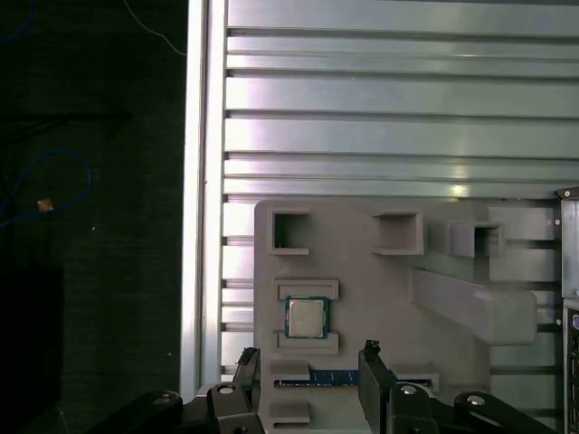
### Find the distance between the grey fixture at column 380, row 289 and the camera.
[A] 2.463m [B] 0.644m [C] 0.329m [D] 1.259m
[C]

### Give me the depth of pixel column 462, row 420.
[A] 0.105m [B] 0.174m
[A]

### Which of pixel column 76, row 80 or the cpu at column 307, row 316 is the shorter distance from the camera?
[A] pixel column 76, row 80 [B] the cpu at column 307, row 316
[B]

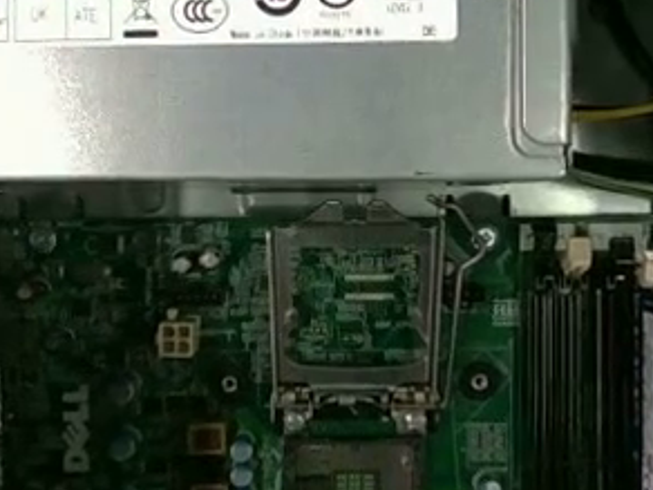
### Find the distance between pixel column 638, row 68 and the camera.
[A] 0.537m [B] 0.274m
[B]

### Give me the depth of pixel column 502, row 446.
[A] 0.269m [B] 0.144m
[A]

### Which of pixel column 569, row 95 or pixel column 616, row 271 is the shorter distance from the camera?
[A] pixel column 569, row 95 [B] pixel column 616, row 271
[A]

